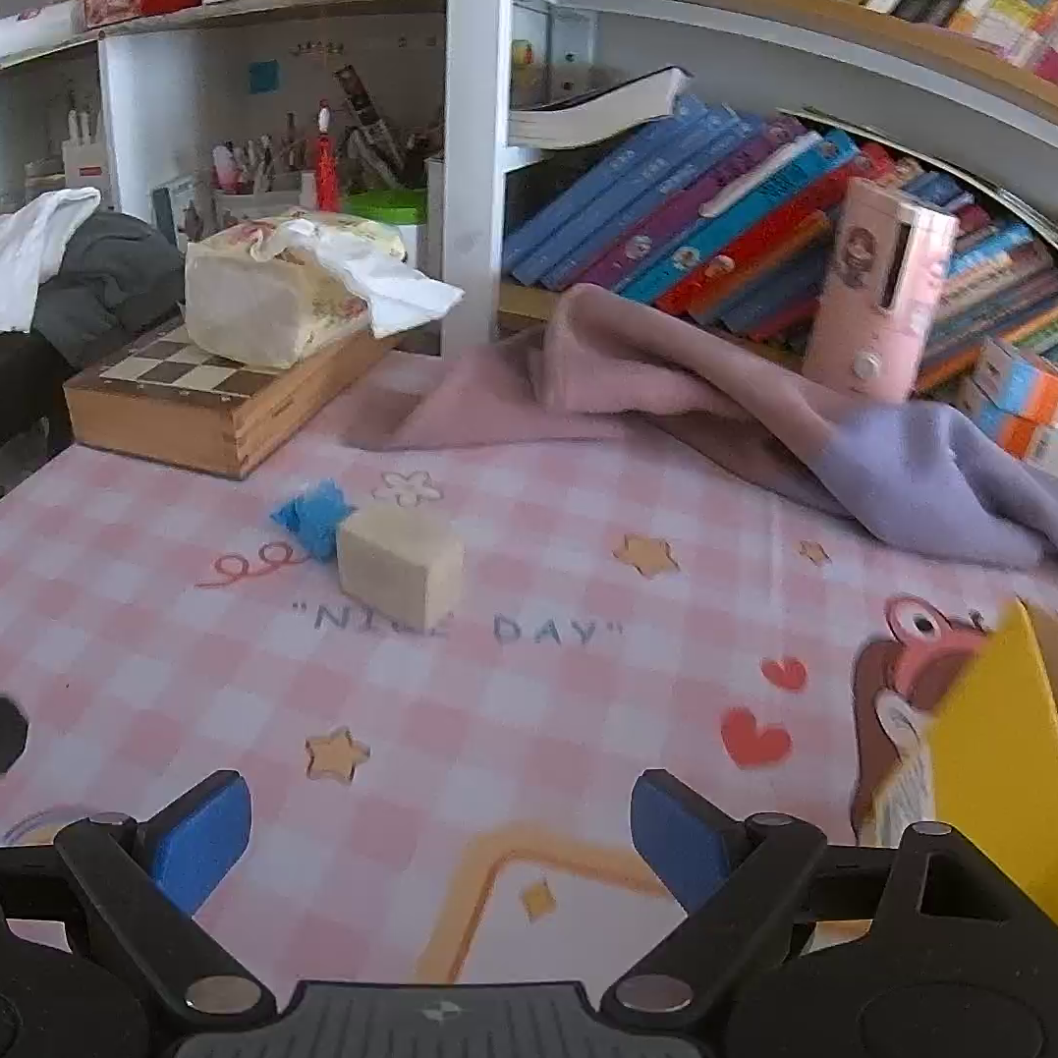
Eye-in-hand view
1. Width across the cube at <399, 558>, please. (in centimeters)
Something like 5.9 centimetres.
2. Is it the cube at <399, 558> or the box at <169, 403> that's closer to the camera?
The cube.
